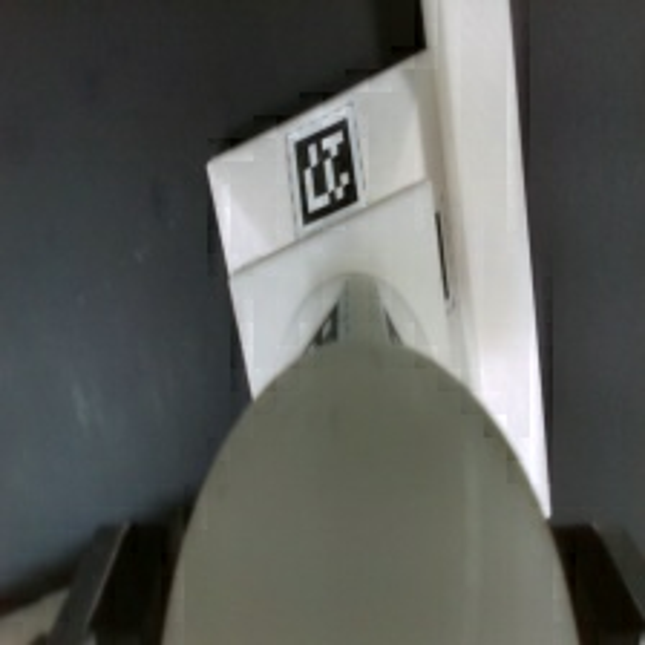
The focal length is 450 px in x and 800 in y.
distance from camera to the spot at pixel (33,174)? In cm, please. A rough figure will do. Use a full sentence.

Looking through the camera, the spot at pixel (33,174) is about 18cm away.

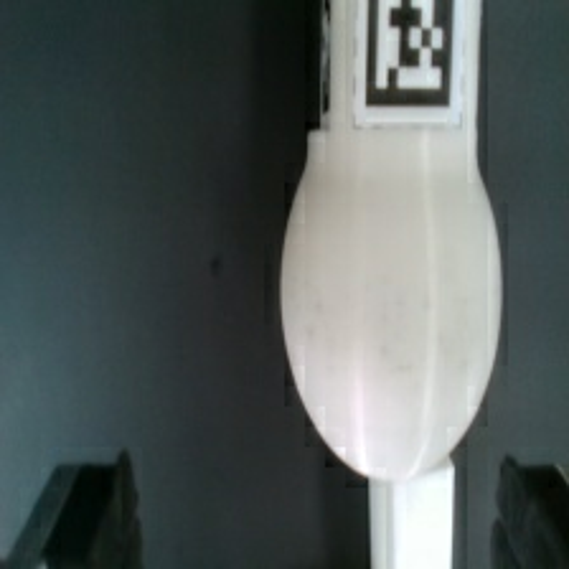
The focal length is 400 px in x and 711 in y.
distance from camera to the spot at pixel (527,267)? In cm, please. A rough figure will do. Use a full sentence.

Looking through the camera, the spot at pixel (527,267) is about 16cm away.

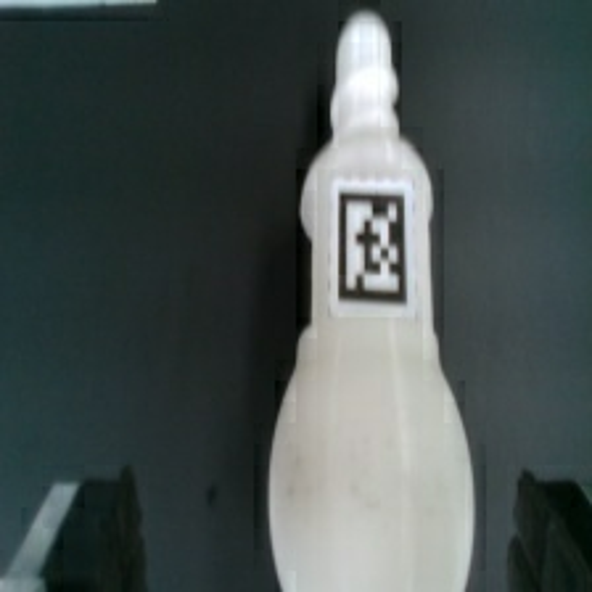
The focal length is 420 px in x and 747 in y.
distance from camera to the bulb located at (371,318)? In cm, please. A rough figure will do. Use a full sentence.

Looking through the camera, the bulb located at (371,318) is about 11cm away.

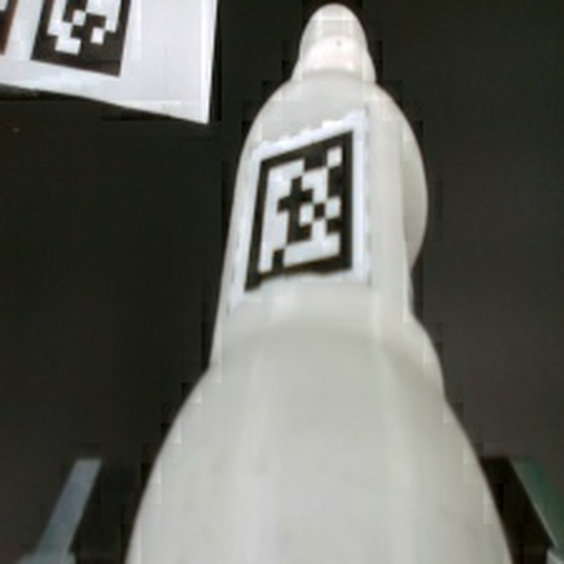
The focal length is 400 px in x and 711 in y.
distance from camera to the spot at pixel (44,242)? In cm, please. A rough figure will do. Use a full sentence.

Looking through the camera, the spot at pixel (44,242) is about 19cm away.

